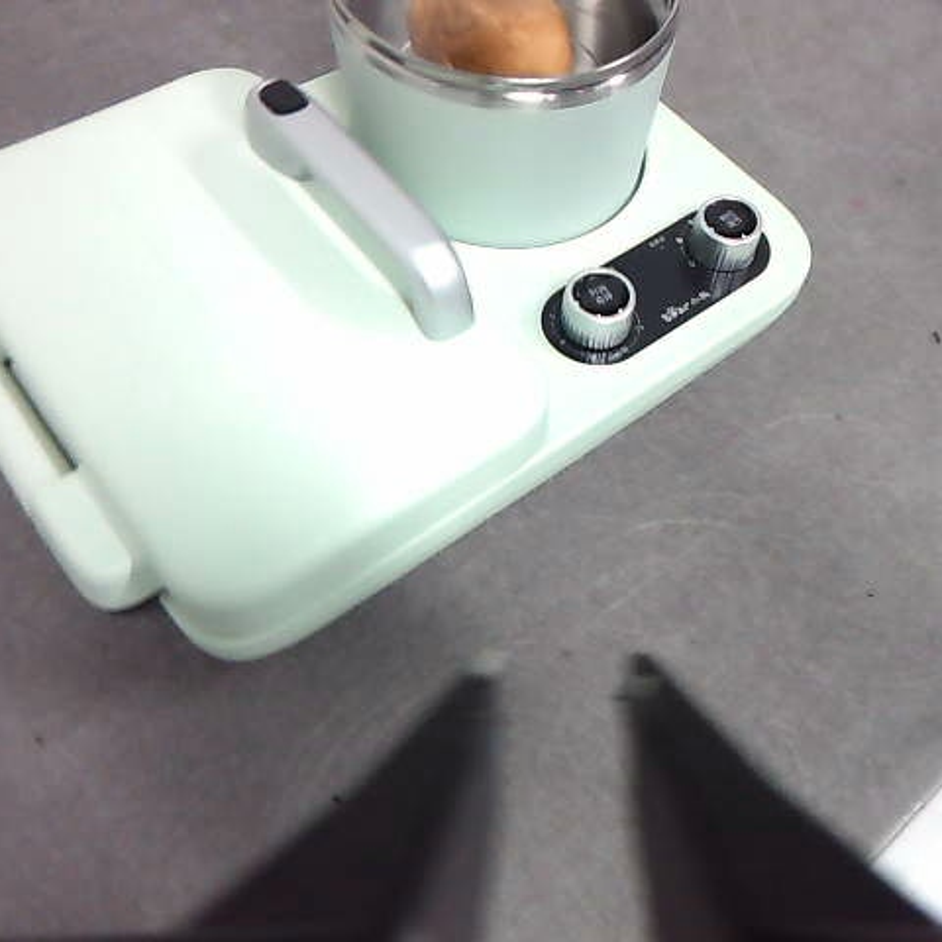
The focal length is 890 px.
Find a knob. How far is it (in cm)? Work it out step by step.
Position in the image: (727, 230)
Edge pixels: (725, 197), (725, 269)
Size in the image = 269 − 197 = 72 px
Real size ≈ 3.7 cm
Depth = focal length × real size / size in the image = 890 × 3.7 / 72 = 45.7 cm
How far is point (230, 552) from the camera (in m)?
0.311
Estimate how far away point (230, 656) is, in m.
0.337
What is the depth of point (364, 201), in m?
0.347
